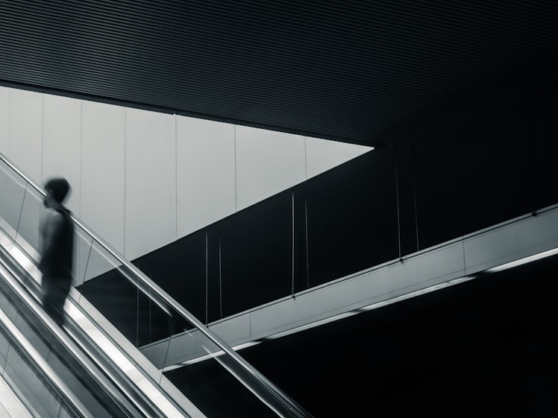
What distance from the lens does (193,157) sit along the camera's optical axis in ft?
45.3

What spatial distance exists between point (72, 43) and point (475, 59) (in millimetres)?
3679

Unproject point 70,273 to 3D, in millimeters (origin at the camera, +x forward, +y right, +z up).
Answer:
(9279, -2273, -700)

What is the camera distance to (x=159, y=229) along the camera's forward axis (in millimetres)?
14753

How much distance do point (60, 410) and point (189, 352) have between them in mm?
1249

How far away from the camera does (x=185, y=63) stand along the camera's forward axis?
8.01m

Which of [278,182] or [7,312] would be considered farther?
[278,182]

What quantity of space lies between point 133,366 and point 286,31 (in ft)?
11.3

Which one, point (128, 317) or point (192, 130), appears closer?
point (128, 317)

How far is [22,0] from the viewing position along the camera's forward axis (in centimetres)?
671

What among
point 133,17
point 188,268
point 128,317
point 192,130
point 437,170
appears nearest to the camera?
point 133,17

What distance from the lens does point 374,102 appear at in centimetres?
922

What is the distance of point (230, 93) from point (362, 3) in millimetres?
2358

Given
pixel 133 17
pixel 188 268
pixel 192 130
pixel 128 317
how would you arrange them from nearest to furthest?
1. pixel 133 17
2. pixel 128 317
3. pixel 192 130
4. pixel 188 268

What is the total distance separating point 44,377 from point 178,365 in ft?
4.82

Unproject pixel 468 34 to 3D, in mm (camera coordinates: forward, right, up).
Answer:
(7447, 1628, 1499)

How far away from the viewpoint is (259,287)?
691 inches

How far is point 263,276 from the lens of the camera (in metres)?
17.1

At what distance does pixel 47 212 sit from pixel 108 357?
239 cm

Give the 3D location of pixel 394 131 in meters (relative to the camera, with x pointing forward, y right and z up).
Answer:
(10.22, 1.36, 0.92)

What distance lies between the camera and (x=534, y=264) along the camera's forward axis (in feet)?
29.4

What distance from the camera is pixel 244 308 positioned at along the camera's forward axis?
59.8 ft

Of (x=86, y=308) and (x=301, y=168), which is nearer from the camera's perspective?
(x=86, y=308)
